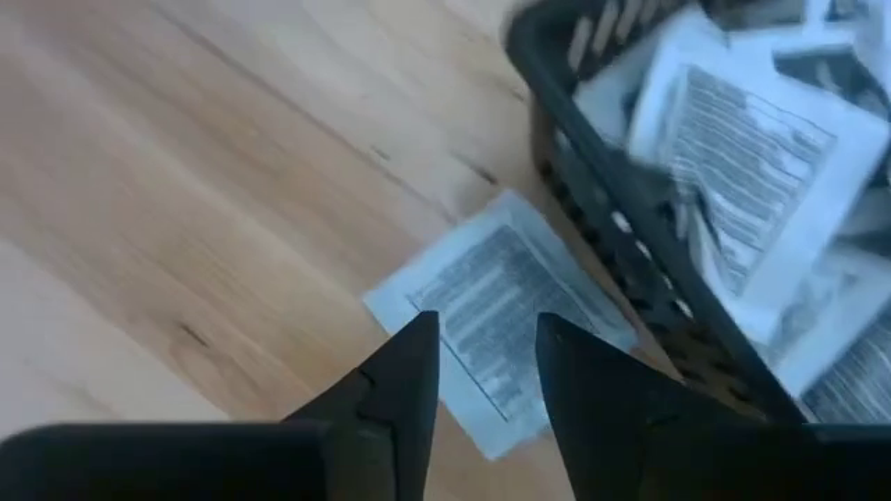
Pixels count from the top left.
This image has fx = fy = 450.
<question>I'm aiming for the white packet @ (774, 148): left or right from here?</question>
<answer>Right</answer>
